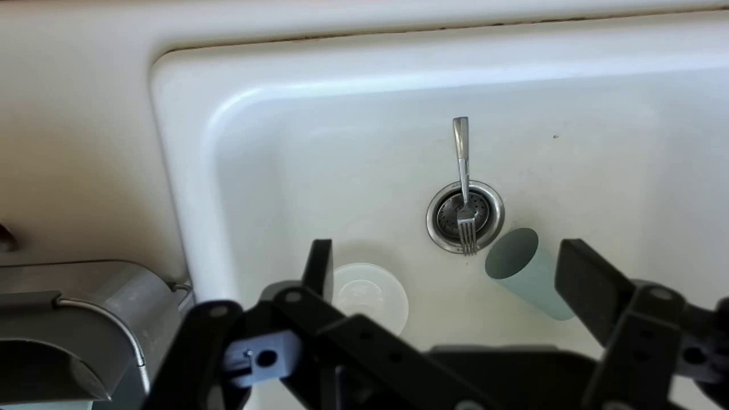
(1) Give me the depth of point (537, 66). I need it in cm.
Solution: 35.5
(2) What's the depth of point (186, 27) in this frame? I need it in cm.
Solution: 35.8
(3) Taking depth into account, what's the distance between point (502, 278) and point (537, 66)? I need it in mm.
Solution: 285
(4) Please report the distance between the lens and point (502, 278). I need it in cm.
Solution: 54.3
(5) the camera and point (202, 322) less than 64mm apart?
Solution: No
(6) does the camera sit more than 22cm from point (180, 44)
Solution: Yes
